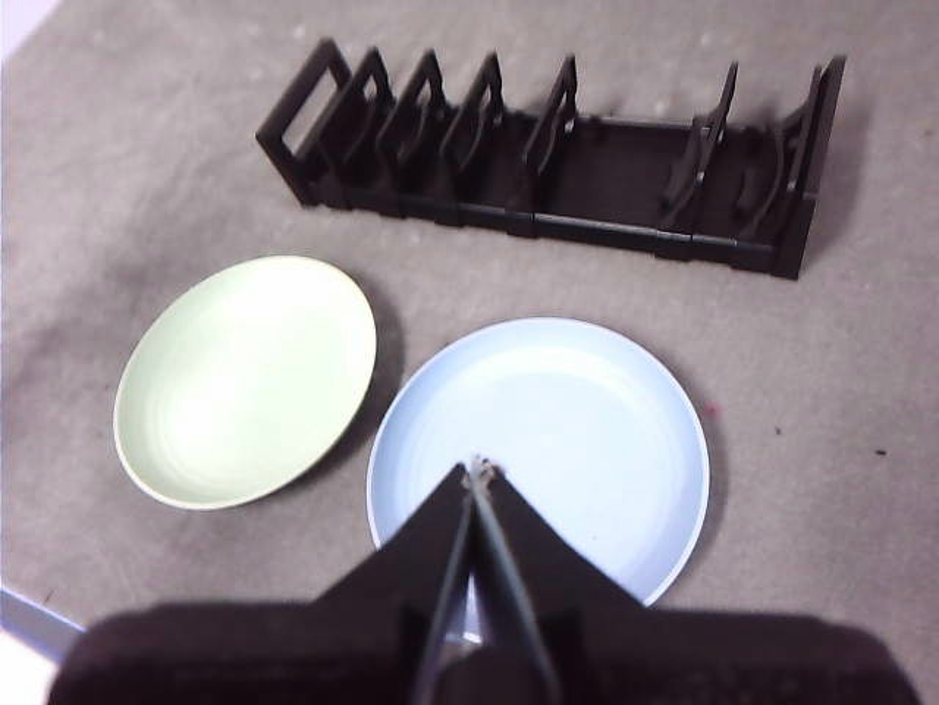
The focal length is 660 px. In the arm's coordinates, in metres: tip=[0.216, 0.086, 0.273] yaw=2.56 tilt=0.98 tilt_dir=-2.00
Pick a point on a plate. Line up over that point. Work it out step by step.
Plate: pixel (242, 385)
Spot straight below the gripper: (584, 673)
Gap right in the image ≈ -0.239 m
Gap up in the image ≈ 0.200 m
Image right, in the arm's axes = (cos(yaw), sin(yaw)) = (cos(2.56), sin(2.56)) = (-0.836, 0.549)
Image up, in the arm's axes = (-sin(yaw), cos(yaw)) = (-0.549, -0.836)
Move = gap right × image right + gap up × image up = -0.239 × (-0.836, 0.549) + 0.200 × (-0.549, -0.836) = (0.090, -0.298) m
New position = tip + move = (0.216, 0.086) + (0.090, -0.298) = (0.306, -0.212) m
Distance to move = √(0.090² + (-0.298)²) = 0.311 m
Lined up already (within 0.02 m)? 0.311 ≥ 0.02, so no
